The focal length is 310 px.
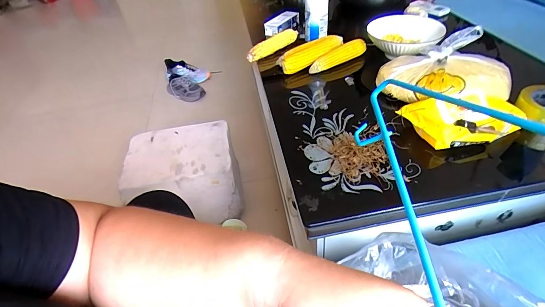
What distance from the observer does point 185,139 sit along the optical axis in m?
1.08

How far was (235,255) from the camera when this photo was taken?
0.19 m

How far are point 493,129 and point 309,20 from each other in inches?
21.48

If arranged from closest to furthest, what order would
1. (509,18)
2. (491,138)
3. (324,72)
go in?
(491,138) → (324,72) → (509,18)

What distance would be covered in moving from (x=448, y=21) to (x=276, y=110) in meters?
0.80

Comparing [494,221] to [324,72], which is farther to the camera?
[324,72]

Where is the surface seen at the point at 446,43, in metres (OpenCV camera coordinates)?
(0.391, -0.247, 0.692)

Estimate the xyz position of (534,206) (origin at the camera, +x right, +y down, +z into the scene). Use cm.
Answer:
(52.3, 10.5, 61.4)

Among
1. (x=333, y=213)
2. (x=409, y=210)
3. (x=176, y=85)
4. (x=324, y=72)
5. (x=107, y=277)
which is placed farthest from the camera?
(x=176, y=85)

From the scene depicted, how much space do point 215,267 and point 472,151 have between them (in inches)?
21.53

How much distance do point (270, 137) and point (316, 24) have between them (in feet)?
1.75

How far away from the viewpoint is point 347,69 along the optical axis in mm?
865

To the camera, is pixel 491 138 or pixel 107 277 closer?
pixel 107 277

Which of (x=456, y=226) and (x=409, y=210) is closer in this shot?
(x=409, y=210)

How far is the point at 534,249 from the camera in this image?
0.49 metres

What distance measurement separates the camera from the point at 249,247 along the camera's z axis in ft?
0.63

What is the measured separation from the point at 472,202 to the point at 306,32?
2.026 feet

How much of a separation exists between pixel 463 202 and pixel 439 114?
0.530 ft

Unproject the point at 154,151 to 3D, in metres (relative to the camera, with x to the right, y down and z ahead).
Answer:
(-0.400, -0.008, 1.039)

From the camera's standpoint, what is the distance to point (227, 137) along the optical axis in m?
1.04

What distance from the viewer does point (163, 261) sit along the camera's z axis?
22.5 cm

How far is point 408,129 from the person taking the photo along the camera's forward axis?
60.7 centimetres

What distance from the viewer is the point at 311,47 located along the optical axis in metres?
0.84
